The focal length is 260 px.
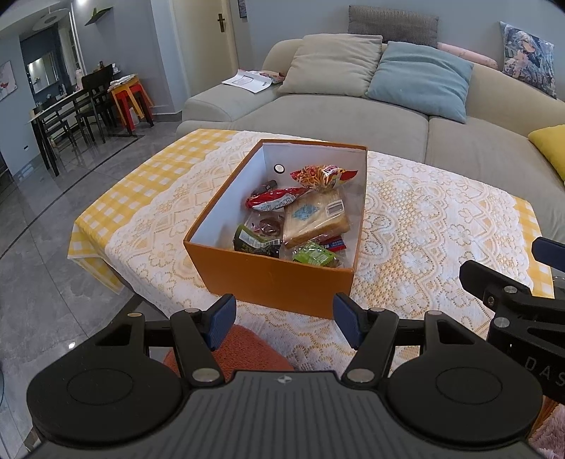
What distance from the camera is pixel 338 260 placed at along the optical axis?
0.383m

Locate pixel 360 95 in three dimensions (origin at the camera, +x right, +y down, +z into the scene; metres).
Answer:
(0.325, -0.605, 0.988)

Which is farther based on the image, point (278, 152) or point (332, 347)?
point (278, 152)

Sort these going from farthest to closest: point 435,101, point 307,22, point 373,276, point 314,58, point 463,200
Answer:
point 307,22, point 314,58, point 435,101, point 463,200, point 373,276

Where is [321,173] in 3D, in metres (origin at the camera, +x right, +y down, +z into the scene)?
(0.062, -0.105, 0.427)

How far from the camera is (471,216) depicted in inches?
18.17

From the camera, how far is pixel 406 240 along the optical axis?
17.18 inches

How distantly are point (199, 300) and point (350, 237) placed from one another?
26.9 centimetres

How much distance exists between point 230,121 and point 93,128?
119.05 inches

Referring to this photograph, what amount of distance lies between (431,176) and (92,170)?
2459mm

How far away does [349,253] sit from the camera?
0.414 meters

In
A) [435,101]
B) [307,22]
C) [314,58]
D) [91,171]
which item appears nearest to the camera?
[435,101]

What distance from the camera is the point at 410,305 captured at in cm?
34.6

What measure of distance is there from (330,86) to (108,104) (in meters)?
2.714

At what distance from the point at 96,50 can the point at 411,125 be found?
370.4 centimetres

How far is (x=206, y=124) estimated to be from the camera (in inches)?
38.83

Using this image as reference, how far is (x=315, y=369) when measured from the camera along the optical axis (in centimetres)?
30.1

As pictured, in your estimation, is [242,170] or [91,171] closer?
[242,170]

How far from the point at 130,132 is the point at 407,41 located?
257.4 cm

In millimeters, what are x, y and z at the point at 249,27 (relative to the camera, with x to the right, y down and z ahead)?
(-241, -1454, 1393)

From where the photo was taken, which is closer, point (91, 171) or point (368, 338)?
point (368, 338)

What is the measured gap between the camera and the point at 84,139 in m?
2.627

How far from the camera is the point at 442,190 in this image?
0.530m
